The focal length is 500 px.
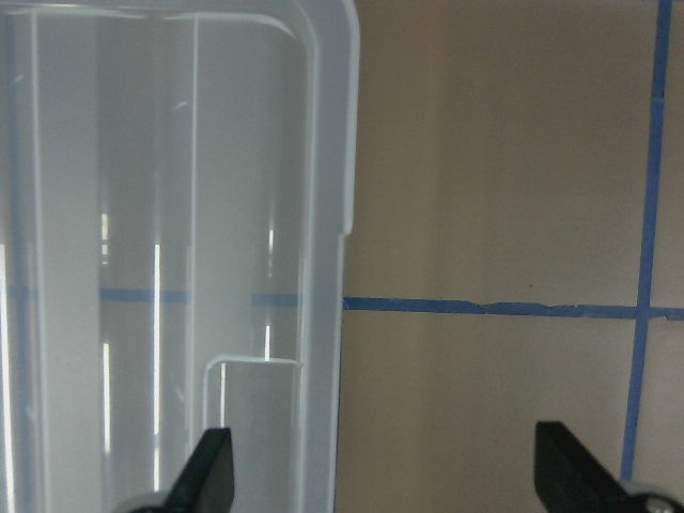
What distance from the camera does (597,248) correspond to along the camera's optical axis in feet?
1.247

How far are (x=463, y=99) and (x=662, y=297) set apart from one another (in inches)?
8.54

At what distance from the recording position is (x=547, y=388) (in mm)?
392

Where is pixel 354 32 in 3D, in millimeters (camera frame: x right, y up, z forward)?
(4, 82, 182)

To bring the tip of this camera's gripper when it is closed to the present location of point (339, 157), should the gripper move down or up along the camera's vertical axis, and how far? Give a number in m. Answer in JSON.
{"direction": "up", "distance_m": 0.096}

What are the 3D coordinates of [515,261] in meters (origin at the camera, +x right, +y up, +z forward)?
(0.131, -0.004, 0.381)

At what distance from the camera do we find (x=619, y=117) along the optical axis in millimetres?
369

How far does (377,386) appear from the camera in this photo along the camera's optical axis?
15.41 inches

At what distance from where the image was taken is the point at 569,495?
0.124 metres

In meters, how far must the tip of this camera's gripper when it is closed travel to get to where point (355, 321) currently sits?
0.226

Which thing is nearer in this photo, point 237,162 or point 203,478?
point 203,478

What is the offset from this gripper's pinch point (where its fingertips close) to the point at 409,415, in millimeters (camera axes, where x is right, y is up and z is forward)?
(40, -68, 234)

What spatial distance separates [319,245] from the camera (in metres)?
0.198

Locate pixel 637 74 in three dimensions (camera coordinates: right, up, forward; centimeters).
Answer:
(21.7, 13.5, 36.6)

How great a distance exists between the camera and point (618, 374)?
391 mm

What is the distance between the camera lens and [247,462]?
398mm

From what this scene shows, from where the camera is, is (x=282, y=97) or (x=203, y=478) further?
(x=282, y=97)

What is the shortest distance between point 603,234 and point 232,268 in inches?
11.20

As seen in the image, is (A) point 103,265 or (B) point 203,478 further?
(A) point 103,265

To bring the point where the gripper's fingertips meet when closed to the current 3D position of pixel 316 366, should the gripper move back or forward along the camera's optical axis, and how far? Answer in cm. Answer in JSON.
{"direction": "forward", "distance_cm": 4.0}

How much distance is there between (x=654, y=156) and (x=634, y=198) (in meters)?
0.034

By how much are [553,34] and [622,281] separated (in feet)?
0.633

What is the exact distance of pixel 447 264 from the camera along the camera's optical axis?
38.1cm

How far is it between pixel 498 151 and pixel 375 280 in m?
0.134

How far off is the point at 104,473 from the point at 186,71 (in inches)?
12.74
